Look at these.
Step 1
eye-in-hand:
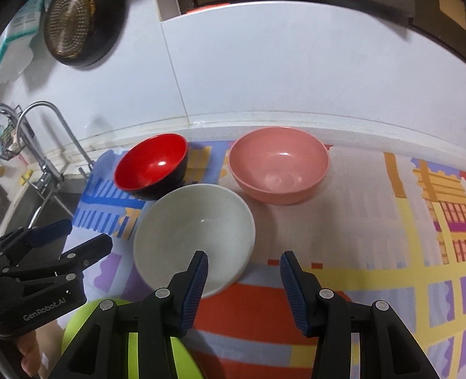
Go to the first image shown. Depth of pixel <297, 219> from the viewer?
About 22.7 centimetres.
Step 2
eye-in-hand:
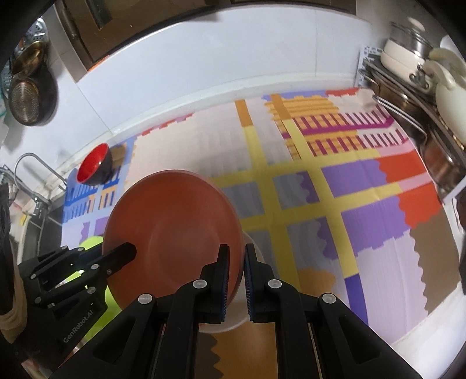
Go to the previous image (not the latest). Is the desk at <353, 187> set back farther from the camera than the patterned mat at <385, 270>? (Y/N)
Y.
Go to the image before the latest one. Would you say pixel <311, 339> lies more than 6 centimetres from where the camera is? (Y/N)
Y.
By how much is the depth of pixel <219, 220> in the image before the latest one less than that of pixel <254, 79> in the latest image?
12.4 centimetres.
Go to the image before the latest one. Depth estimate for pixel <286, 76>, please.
About 24.4 centimetres.
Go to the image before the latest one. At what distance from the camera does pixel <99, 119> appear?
About 35.4 centimetres.
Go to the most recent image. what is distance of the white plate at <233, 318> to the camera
About 17.2 centimetres.
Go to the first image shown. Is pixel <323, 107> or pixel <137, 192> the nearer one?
Pixel <137, 192>.
